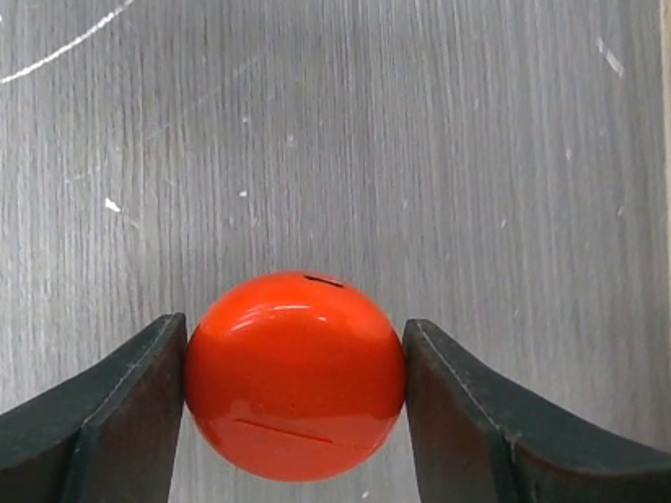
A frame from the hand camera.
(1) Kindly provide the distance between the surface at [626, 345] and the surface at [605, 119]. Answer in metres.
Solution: 0.119m
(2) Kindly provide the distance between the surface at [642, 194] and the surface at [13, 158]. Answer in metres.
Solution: 0.311m
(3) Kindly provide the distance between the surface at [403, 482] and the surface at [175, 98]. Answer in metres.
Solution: 0.204m
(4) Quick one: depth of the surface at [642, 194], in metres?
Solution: 0.348m
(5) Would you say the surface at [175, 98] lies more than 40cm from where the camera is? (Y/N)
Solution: N
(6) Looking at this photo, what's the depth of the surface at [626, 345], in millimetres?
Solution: 338mm
